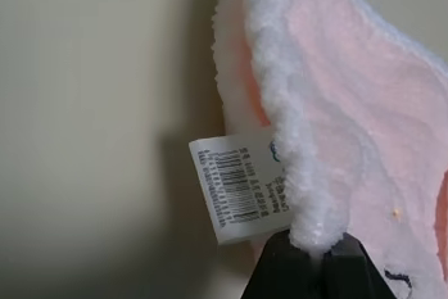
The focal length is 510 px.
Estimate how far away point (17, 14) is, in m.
0.109
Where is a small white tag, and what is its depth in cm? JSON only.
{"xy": [236, 186], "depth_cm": 11.9}
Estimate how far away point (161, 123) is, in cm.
13.8
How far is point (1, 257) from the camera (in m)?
0.104
